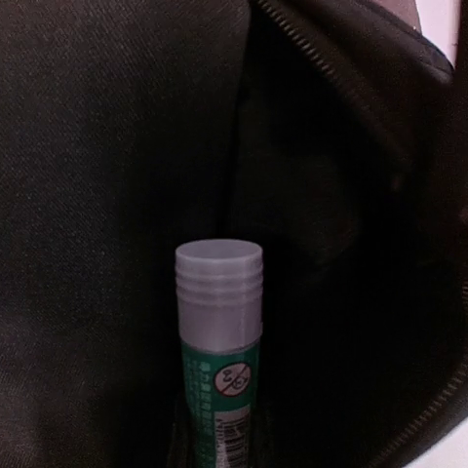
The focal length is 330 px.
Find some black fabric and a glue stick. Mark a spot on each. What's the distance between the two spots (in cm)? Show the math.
Black fabric: pixel (55, 361), depth ≈ 7.2 cm
Glue stick: pixel (217, 270), depth ≈ 6.1 cm
Difference across the image ≈ 4.8 cm
Depth difference = 7.2 - 6.1 = 1.1 cm
Straight-line distance = √(difference across the image² + depth difference²) = √(4.8² + 1.1²) = 4.9 cm
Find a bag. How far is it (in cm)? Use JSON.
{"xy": [66, 331], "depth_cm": 7.3}
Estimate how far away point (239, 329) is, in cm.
6.4
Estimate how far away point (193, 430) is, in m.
0.068
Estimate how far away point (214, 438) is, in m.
0.066
